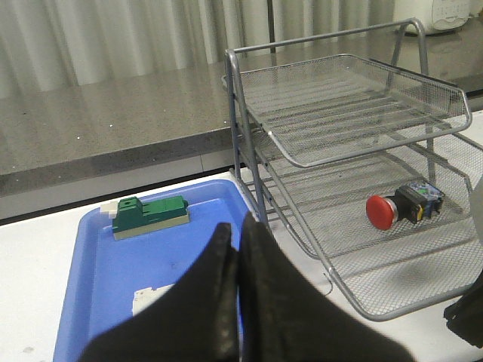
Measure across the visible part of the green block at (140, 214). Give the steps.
Real size ≈ 11.8 cm
Endpoints: (112, 221), (187, 204)
Apparent size = sqrt((187 - 112)^2 + (221 - 204)^2) = 77 px
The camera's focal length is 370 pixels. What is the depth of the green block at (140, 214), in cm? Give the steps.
Depth = focal length * real size / apparent size = 370 * 11.8 / 77 = 56.7 cm
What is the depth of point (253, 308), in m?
0.082
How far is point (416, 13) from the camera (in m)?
1.250
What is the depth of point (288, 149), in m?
0.456
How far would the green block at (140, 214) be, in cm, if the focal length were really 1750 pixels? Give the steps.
Depth = focal length * real size / apparent size = 1750 * 11.8 / 77 = 268.2 cm
